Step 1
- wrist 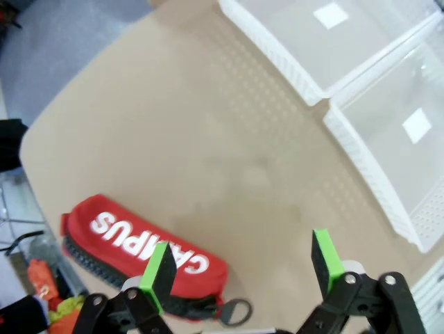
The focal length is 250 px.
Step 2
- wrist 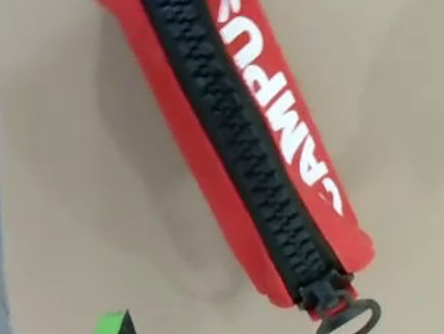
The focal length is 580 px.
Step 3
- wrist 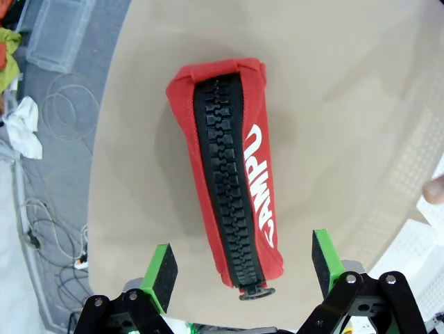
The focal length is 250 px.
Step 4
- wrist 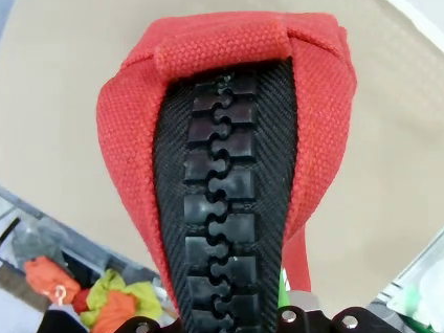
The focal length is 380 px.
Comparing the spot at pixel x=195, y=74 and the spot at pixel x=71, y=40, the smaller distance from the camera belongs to the spot at pixel x=195, y=74.
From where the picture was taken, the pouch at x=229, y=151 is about seven centimetres away.
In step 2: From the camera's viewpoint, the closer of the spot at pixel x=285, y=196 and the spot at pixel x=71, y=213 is the spot at pixel x=285, y=196.
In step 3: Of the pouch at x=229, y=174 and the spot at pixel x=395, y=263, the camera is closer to the pouch at x=229, y=174.
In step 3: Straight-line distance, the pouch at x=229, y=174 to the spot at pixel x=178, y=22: fifteen centimetres.
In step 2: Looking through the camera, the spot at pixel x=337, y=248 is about twenty-eight centimetres away.
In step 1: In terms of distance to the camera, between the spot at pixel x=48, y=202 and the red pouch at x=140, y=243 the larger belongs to the spot at pixel x=48, y=202.
